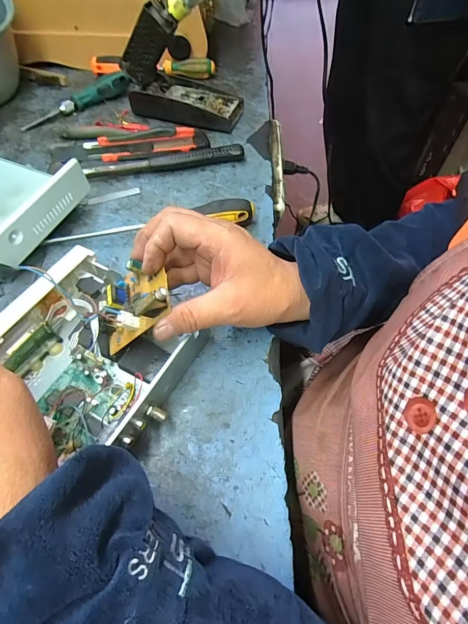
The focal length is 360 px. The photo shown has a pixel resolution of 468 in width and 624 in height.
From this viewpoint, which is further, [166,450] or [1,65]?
[1,65]

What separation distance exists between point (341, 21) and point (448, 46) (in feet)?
1.18

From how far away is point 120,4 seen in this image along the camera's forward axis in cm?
59.5

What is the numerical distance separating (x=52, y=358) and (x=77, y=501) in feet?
0.67

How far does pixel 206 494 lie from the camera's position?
270 mm

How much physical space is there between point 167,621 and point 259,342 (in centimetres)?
22.5

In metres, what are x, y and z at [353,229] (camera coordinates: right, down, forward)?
(0.114, -0.078, 0.339)

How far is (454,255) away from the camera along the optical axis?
238 millimetres

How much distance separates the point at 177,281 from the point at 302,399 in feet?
0.57

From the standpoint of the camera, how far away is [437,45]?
44.35 inches

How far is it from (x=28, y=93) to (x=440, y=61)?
1282 mm

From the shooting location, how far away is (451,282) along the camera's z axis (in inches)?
8.82

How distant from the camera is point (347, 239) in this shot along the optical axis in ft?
1.07

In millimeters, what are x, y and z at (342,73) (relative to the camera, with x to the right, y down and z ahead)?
(374, -823, 1235)

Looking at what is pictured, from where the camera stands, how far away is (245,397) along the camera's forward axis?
1.022 feet

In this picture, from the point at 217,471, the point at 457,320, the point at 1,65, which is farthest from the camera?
the point at 1,65

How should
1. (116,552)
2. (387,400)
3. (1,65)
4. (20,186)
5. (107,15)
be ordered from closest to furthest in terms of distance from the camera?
(116,552)
(387,400)
(20,186)
(1,65)
(107,15)

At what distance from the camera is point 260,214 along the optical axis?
1.443ft

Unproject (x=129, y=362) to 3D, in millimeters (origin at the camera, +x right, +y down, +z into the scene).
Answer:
(-92, 44, 315)

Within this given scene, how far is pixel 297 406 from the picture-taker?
1.177 feet

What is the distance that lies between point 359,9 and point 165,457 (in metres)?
1.34

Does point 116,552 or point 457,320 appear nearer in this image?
point 116,552
